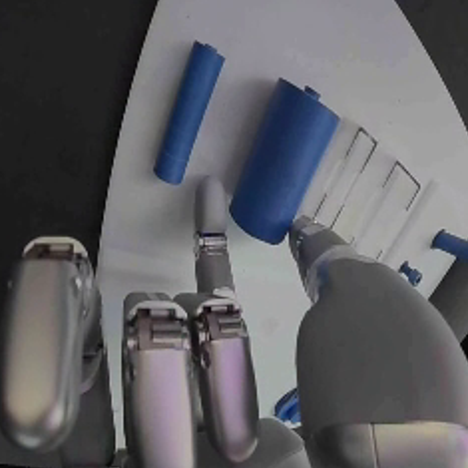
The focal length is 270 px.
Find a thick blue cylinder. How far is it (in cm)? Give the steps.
Position in the image: (279, 160)
Edges: (251, 149), (310, 177)
Size in the image = √((310 − 251)² + (177 − 149)²) = 65 px
True size ≈ 2.9 cm
Distance from the camera = focal length × true size ÷ size in the image = 270 × 2.9 ÷ 65 = 12.0 cm
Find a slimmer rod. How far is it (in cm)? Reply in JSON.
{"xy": [186, 114], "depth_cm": 10.1}
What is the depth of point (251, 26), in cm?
10.2
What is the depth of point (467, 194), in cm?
23.4
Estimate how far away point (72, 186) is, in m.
0.11
